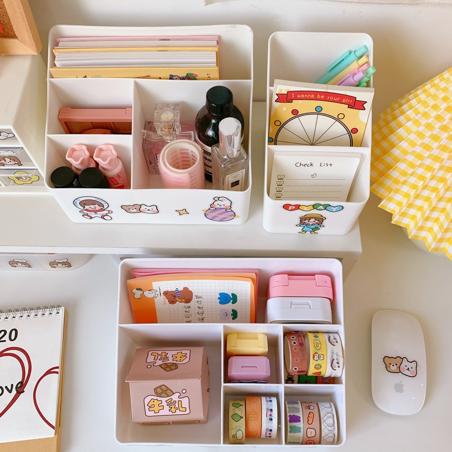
In camera coordinates, the white computer mouse near (398, 362) has a depth of 69 centimetres.
The depth at the point at (183, 242) is 67 centimetres.
Straight-line distance, the white computer mouse near (398, 362) to the white desk organizer near (219, 359): 19 centimetres.
The distance from the camera to the point at (103, 303) is 75 centimetres.
Between the point at (82, 289) and the yellow ferris wheel postcard near (318, 114), the greater distance from the camera belongs to the point at (82, 289).
Measured in 3D, the distance from the orange notebook with bear near (195, 298) to the check list notepad near (312, 176) is 18 centimetres.
The camera is separated from the white desk organizer near (219, 359) by 72 centimetres.
